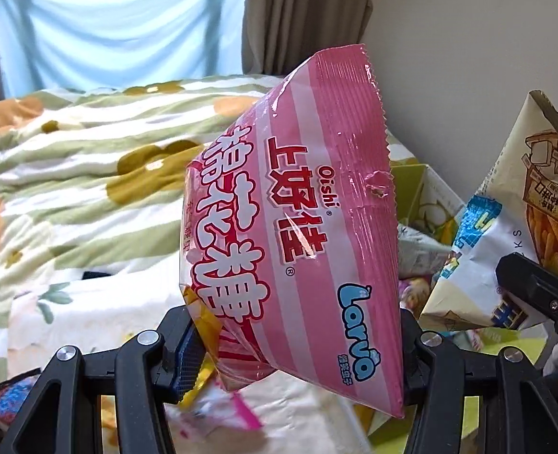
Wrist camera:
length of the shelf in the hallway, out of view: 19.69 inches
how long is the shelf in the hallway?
19.69 inches
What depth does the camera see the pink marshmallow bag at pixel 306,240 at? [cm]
8 centimetres.
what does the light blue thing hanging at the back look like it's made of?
it looks like it's made of thin fabric.
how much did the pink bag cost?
can't tell from the photo
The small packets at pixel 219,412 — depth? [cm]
26 centimetres.
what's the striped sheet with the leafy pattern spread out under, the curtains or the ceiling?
the curtains, it's below them
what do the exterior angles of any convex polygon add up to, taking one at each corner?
they always add up to 360 degrees.
